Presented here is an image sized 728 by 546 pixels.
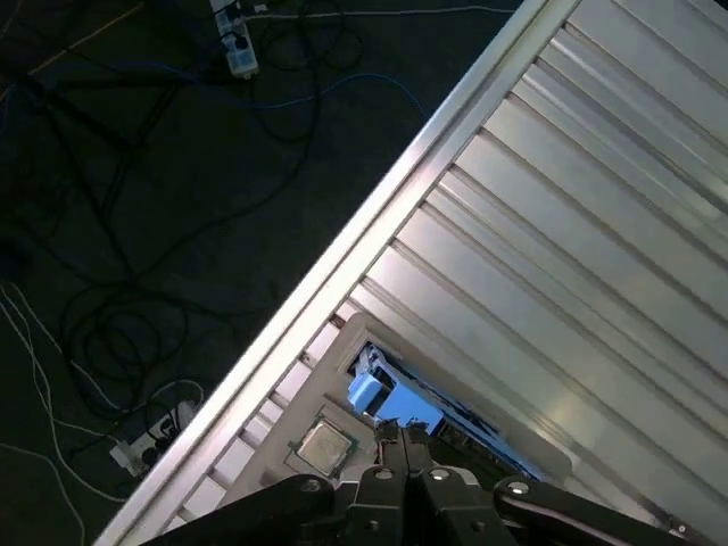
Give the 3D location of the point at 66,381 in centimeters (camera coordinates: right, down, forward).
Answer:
(-78.6, 27.2, 117.8)

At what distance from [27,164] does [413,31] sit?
3.599 feet

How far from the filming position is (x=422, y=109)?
122.5 centimetres

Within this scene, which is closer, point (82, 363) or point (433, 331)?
point (433, 331)

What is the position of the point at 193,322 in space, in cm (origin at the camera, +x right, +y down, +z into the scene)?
(-44.7, 11.5, 118.1)

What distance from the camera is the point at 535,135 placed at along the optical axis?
1.242 ft

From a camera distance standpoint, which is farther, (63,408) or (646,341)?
(63,408)

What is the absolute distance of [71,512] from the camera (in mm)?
1172

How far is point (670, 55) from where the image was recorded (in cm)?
38.4

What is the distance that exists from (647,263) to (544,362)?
122 millimetres

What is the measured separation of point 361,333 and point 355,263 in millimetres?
58

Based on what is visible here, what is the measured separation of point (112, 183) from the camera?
1182 mm

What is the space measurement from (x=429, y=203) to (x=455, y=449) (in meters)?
0.217

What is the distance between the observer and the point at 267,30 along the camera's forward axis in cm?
121.7

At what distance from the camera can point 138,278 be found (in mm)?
1180

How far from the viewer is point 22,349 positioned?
1178mm

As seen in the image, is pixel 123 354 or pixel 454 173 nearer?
pixel 454 173

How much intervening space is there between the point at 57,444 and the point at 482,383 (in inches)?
49.79

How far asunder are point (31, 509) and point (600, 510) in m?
1.523

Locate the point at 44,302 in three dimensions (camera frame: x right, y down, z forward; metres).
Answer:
(-0.842, 0.061, 1.176)

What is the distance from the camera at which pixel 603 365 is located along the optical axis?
0.371m
